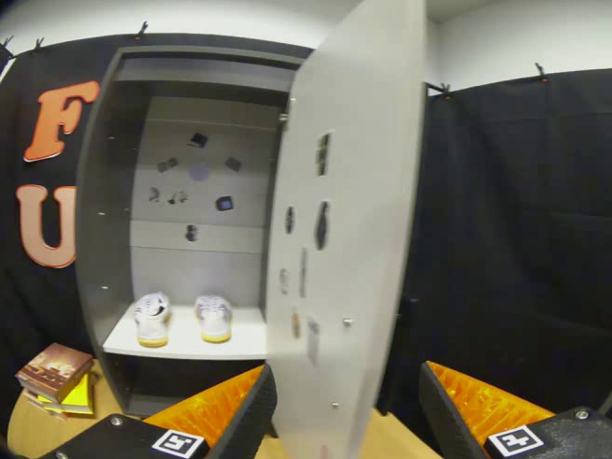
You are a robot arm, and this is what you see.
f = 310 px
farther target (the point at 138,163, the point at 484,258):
the point at 484,258
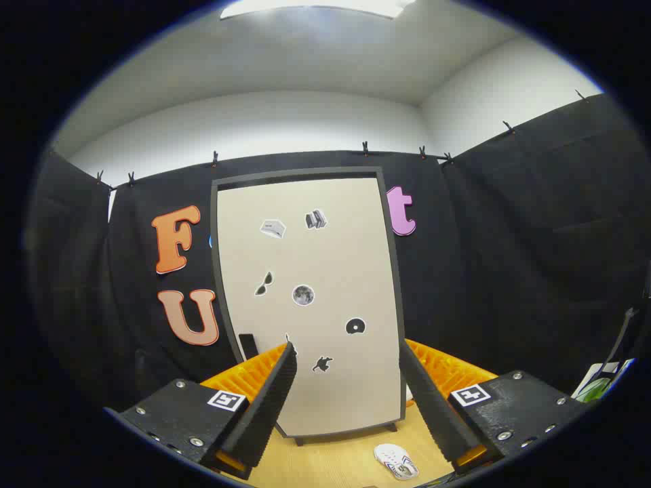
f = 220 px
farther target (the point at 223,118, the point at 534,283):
the point at 223,118
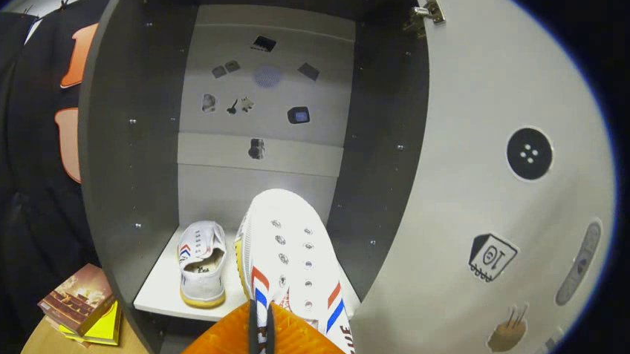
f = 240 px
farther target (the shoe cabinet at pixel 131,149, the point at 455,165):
the shoe cabinet at pixel 131,149
